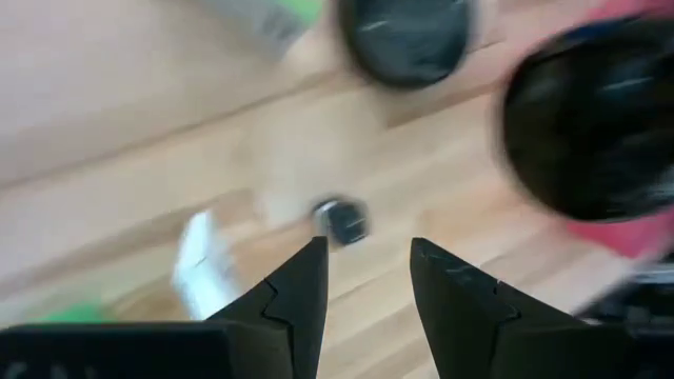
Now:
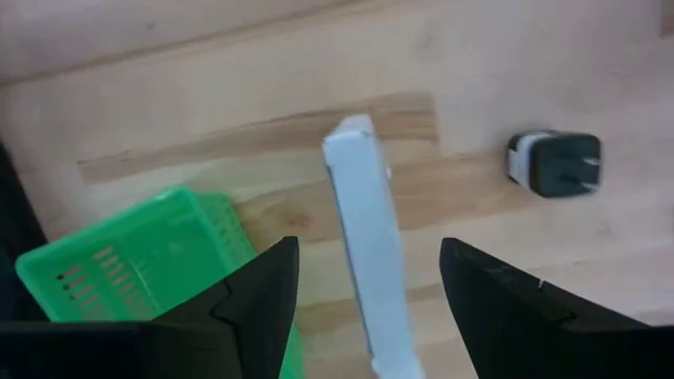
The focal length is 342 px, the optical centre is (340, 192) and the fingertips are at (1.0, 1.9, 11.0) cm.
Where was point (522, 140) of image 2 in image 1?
[321, 209]
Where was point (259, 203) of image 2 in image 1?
[129, 299]
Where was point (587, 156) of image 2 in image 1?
[354, 217]
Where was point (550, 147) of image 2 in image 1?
[336, 213]
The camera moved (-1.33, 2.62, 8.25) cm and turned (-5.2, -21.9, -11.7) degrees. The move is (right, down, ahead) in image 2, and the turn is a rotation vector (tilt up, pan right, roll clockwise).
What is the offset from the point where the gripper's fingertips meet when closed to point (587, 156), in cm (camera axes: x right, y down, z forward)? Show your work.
In image 1: (354, 217)
Lens distortion: small
Corrected for the turn = (354, 217) rotated by (5.2, 21.9, 11.7) degrees = (490, 203)
Shift in x = 490 - 587 = -97 px
Pixels from centre = 490 - 340 = 150 px
Depth = (focal length * move right - pixels from centre * move ahead) / shift = (342 * (-1.33) - 150 * 8.25) / (-97) = (-454.86 - 1237.5) / (-97) = -1692.36 / (-97) = 17.4 cm
Right of the camera ≈ 12.7 cm
Down from the camera ≈ -1.9 cm
From the fingertips = (right, down, depth) - fingertips = (12.7, -1.9, 17.4) - (1.0, 1.9, 11.0) = (11.7, -3.8, 6.4) cm
Is that point where the fingertips would close? no
